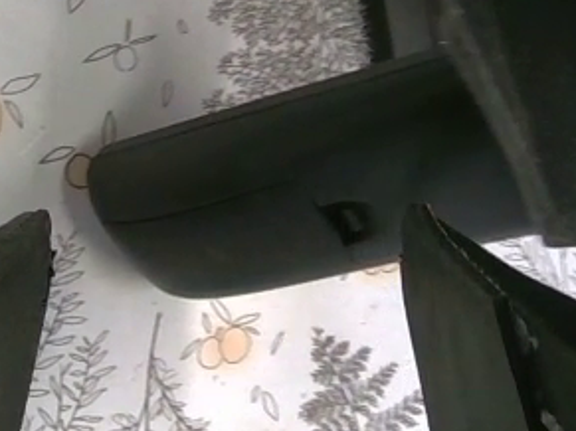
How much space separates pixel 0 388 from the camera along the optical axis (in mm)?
118

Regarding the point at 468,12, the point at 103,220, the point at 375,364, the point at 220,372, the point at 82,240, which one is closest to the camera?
the point at 468,12

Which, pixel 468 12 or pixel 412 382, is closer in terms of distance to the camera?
pixel 468 12

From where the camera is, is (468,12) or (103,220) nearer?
(468,12)

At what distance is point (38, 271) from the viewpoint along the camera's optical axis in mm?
139

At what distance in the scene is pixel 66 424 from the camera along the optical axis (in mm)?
201

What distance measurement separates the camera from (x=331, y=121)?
0.152 metres

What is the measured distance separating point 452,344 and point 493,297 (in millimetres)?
19

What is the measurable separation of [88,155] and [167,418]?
0.074 m

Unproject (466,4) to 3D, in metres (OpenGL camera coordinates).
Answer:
(0.023, 0.027, -0.099)

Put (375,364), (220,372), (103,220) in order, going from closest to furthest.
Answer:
(103,220) < (220,372) < (375,364)

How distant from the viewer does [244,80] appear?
0.732 ft

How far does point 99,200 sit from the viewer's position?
0.179 m

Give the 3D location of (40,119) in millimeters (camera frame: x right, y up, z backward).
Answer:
(-63, 24, -194)

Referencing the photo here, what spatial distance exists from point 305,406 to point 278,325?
1.04 inches

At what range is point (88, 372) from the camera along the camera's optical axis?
20.3 cm

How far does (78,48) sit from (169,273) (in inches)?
2.56

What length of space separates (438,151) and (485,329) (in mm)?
50

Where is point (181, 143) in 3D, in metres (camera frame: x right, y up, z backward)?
(-0.024, 0.016, -0.169)

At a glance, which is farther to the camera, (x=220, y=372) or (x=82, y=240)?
(x=220, y=372)

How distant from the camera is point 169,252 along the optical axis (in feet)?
0.577

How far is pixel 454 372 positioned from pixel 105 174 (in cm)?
9.5

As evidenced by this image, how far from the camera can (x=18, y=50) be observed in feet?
0.622
